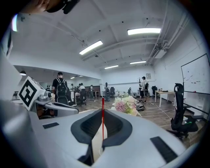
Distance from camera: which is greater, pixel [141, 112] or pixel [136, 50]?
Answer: Pixel [136, 50]
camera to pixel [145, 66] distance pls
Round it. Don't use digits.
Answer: Three hundred sixty-six centimetres
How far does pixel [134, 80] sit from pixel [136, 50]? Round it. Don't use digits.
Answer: Two hundred fifty-seven centimetres
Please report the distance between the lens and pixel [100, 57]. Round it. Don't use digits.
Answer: Three hundred two centimetres
